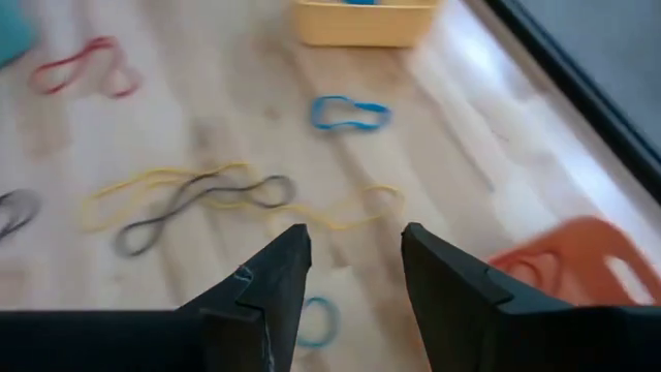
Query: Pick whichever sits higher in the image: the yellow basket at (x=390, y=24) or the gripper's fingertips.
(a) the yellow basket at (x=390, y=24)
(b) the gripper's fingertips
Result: a
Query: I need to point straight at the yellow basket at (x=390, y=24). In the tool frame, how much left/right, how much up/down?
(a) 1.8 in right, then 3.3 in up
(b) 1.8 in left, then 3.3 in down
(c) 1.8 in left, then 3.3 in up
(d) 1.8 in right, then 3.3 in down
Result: a
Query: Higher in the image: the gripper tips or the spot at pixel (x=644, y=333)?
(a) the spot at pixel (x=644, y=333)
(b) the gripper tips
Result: b
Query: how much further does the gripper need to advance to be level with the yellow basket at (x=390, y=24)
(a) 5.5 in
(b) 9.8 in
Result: b
